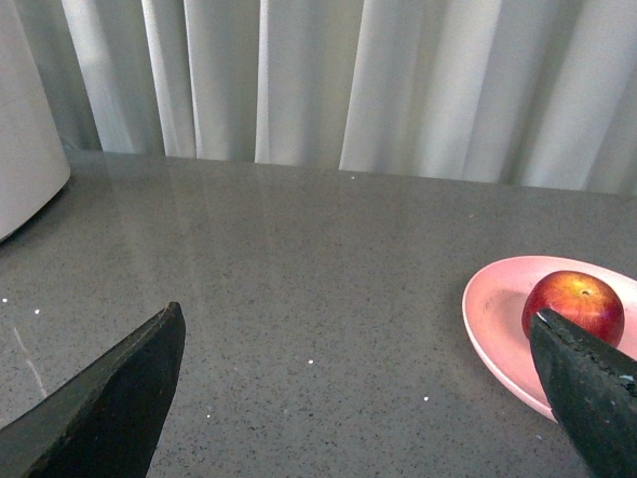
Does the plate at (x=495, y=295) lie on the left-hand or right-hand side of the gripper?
right
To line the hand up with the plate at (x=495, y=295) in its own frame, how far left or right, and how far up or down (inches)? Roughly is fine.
7 right / 9 down
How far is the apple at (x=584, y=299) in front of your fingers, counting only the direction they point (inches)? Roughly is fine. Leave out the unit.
8
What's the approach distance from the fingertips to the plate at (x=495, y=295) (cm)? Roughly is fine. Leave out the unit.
29
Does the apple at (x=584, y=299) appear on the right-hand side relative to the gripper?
Yes.
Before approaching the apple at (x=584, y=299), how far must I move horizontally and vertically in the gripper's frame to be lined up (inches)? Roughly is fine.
9 right / 6 down
